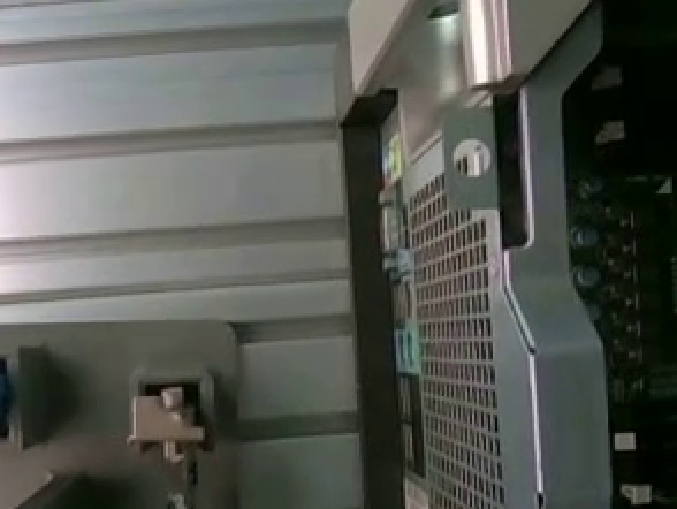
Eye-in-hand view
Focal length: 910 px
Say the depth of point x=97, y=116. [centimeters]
36.6
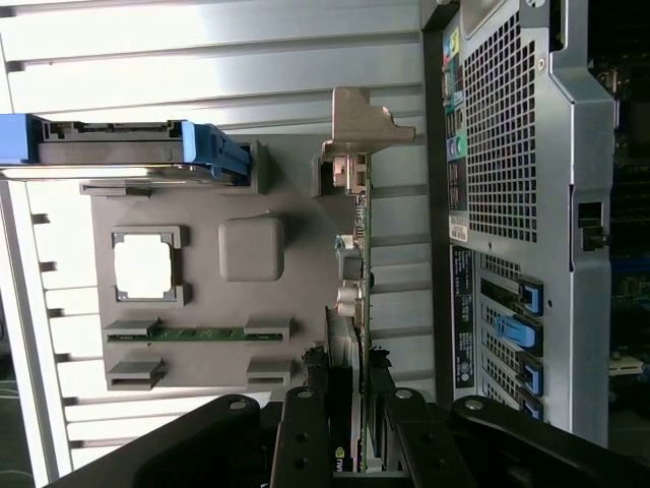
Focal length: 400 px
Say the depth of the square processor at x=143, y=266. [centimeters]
31.4
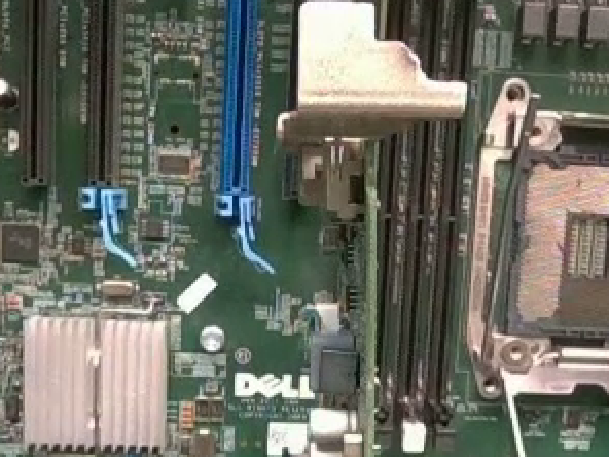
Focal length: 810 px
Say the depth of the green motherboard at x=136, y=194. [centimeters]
25.7
